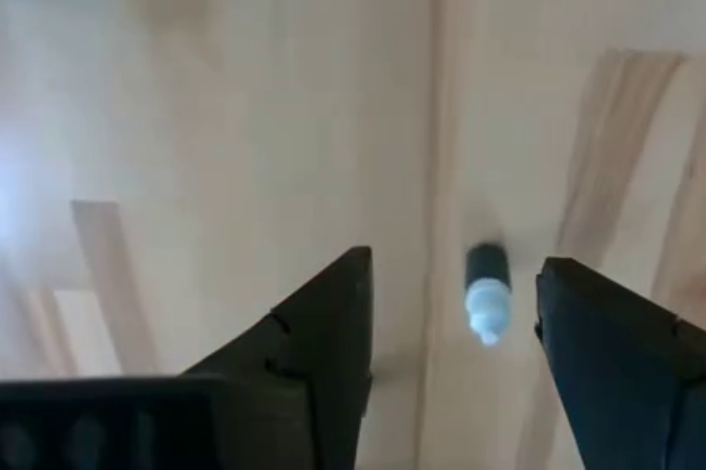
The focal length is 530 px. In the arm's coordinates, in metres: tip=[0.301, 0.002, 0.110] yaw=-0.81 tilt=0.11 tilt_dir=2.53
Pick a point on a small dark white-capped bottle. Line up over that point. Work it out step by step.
Small dark white-capped bottle: at (486, 289)
Spot straight below the gripper: (467, 132)
Gap right in the picture ≈ 0.009 m
Gap up in the picture ≈ -0.057 m
Picture right, in the arm's axes = (cos(yaw), sin(yaw)) = (cos(-0.81), sin(-0.81)) = (0.689, -0.724)
Picture up, in the arm's axes = (-sin(yaw), cos(yaw)) = (0.724, 0.689)
Move = gap right × picture right + gap up × picture up = 0.009 × (0.689, -0.724) + (-0.057) × (0.724, 0.689) = (-0.035, -0.046) m
New position = tip + move = (0.301, 0.002) + (-0.035, -0.046) = (0.266, -0.044) m
Length of the move = √((-0.035)² + (-0.046)²) = 0.058 m
Lined up already (within 0.02 m)? 0.058 ≥ 0.02, so no
